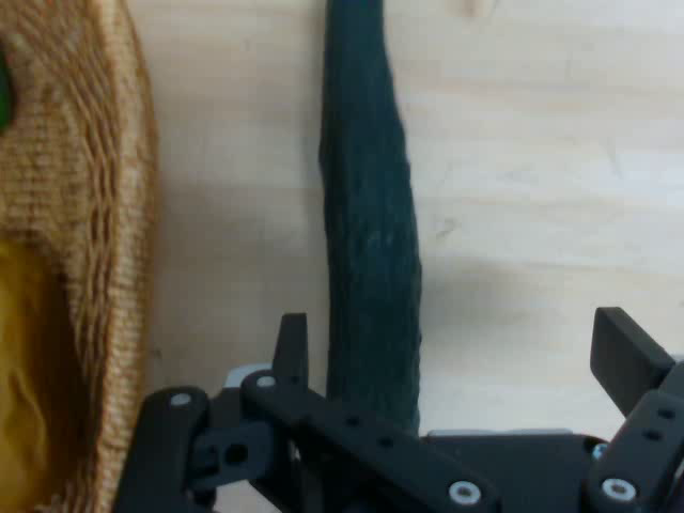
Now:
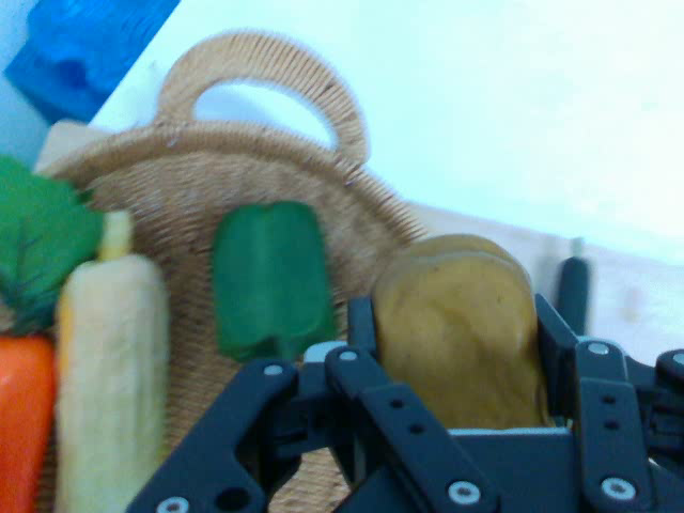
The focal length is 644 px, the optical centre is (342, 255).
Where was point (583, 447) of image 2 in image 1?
on the gripper
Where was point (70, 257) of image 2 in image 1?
out of view
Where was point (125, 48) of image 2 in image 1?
out of view
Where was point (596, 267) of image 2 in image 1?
out of view
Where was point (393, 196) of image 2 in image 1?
out of view
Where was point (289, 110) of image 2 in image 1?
out of view
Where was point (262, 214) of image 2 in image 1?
out of view
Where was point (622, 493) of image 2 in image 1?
on the gripper
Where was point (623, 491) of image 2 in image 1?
on the gripper
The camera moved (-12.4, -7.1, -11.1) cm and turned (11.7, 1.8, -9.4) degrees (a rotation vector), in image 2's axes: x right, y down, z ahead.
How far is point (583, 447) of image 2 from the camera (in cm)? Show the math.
Match in image 1: it moves with the camera, so can't triangulate
Estimated depth ~ 10.1 cm
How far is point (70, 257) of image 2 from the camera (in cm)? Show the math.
Match in image 1: out of view, so can't triangulate
Estimated depth ~ 32.8 cm
